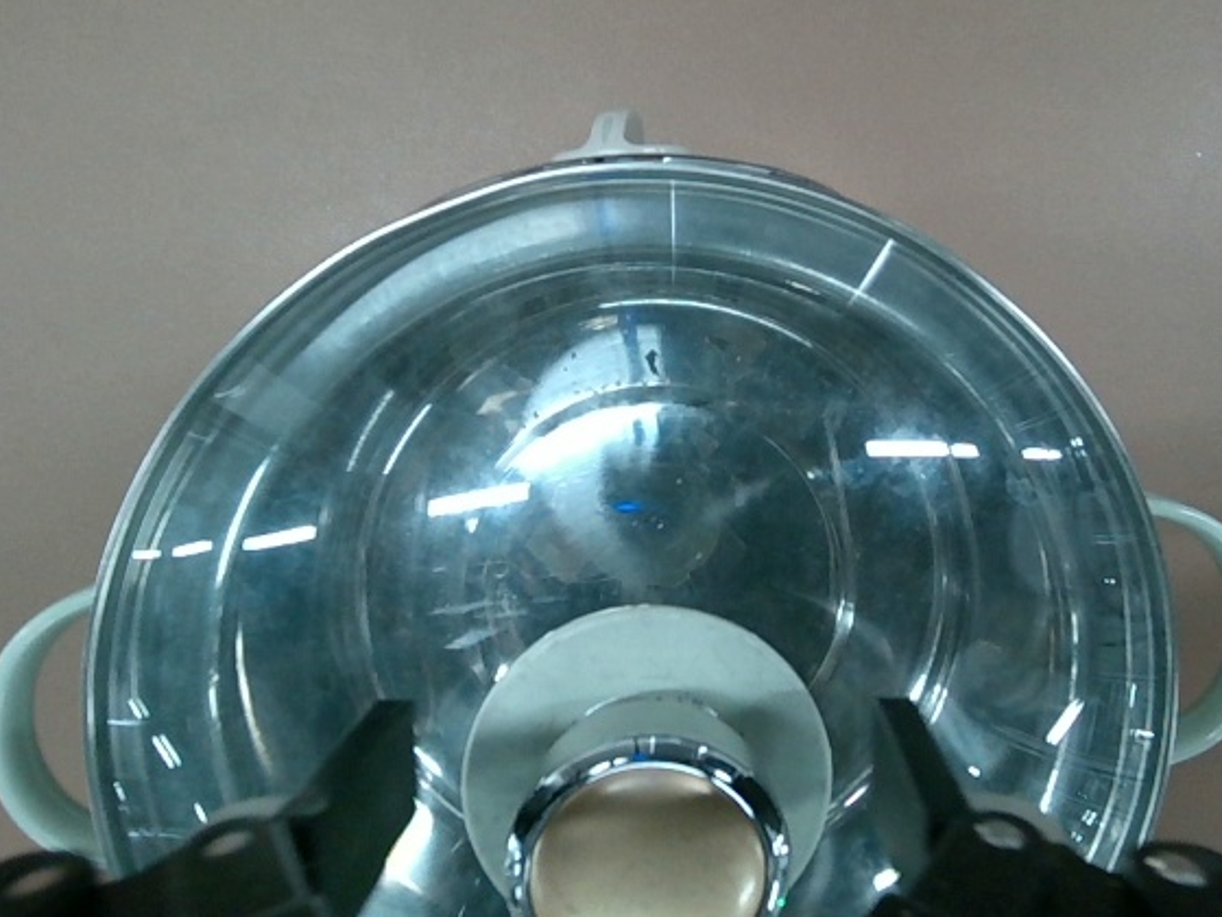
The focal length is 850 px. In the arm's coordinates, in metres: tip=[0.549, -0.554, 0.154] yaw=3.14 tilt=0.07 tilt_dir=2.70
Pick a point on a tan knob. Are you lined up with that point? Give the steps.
Tan knob: pixel (649, 863)
Going straight down, the gripper lands at: (645, 722)
Offset right in the image ≈ 0.000 m
Offset up in the image ≈ -0.011 m
Image right, in the arm's axes = (cos(yaw), sin(yaw)) = (cos(3.14), sin(3.14)) = (-1.000, 0.002)
Image up, in the arm's axes = (-sin(yaw), cos(yaw)) = (-0.002, -1.000)
Move = offset right * image right + offset up * image up = 0.000 * (-1.000, 0.002) + (-0.011) * (-0.002, -1.000) = (0.000, 0.011) m
Goal = tip + move = (0.549, -0.554) + (0.000, 0.011) = (0.549, -0.543) m
Length of the move = sqrt(0.000^2 + 0.011^2) = 0.011 m
Lined up (within 0.02 m)? 0.011 < 0.02, so yes
